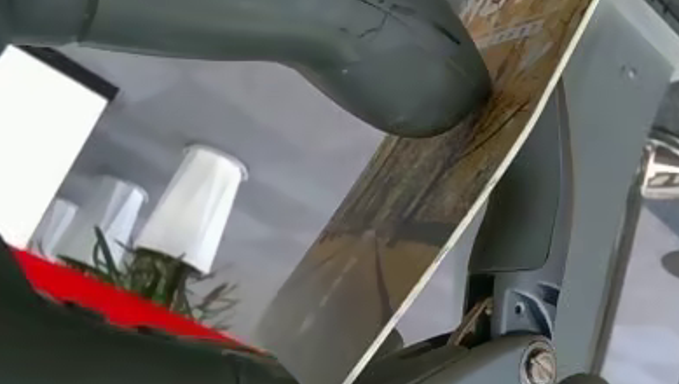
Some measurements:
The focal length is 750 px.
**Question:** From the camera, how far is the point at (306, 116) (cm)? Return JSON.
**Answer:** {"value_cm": 235}

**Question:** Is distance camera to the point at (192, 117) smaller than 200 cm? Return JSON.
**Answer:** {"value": false}

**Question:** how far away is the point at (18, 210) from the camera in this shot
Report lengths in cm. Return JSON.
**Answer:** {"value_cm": 259}

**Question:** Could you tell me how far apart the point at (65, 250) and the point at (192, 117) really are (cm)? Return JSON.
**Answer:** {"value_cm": 136}

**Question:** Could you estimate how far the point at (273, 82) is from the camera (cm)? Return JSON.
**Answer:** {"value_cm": 223}

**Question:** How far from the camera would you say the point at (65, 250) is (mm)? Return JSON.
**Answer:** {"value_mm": 3708}

